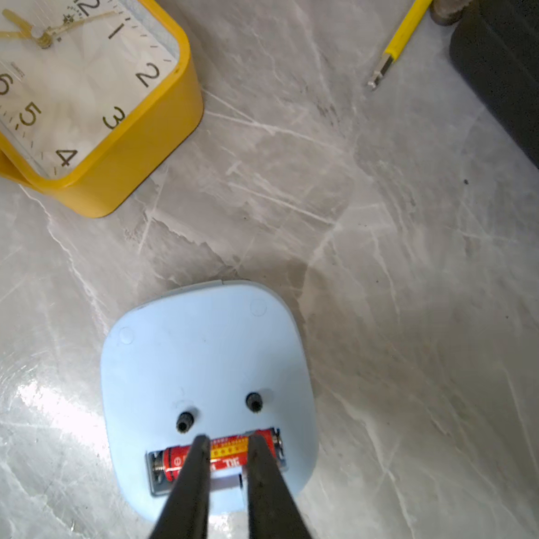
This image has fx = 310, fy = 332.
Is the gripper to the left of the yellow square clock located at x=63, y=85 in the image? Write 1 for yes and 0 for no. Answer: 0
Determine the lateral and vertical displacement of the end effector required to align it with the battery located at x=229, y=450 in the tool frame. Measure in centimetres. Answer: right 0.1 cm and down 3.0 cm
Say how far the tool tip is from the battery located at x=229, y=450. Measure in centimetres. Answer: 3.8 cm
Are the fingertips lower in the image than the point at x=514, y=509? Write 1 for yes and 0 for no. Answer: 0
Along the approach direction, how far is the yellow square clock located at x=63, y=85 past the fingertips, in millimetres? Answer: 118 mm
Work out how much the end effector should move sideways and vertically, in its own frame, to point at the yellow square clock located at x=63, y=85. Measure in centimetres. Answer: left 8.4 cm and up 9.8 cm
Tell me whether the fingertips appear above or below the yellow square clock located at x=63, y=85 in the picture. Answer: below
